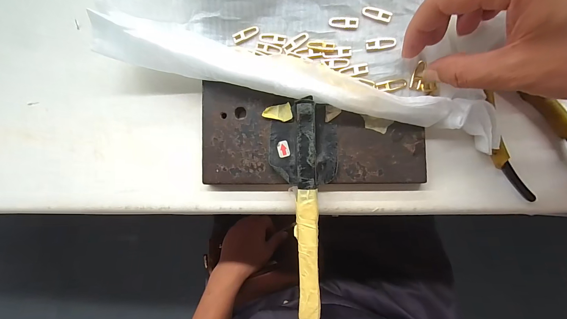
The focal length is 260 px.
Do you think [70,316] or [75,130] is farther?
[70,316]

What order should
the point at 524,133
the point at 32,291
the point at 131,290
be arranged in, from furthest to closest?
the point at 131,290, the point at 32,291, the point at 524,133

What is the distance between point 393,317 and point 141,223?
1.638 m

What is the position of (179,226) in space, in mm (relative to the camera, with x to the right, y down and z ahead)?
(-721, 462, 1830)

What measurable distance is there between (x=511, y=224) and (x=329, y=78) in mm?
569

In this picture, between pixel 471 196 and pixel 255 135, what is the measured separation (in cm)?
17.6

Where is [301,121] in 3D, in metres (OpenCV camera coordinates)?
(0.013, -0.027, 0.189)

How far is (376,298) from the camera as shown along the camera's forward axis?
41.2cm

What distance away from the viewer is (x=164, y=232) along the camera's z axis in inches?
69.19

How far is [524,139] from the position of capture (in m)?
0.204

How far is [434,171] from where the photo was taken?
0.684 feet

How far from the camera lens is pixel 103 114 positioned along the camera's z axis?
25.1 cm

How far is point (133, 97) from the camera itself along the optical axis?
0.815 feet

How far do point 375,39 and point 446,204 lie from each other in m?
0.141

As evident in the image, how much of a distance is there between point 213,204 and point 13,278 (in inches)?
68.44

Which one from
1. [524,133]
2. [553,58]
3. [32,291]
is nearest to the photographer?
[553,58]

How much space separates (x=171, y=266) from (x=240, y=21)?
1.905 m

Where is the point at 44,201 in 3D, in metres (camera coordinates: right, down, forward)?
(-0.238, 0.041, 0.262)

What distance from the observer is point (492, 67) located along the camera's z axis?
0.149m

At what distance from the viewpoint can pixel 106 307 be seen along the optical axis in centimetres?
151.4

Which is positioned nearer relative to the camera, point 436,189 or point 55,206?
point 436,189

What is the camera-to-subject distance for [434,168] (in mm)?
209
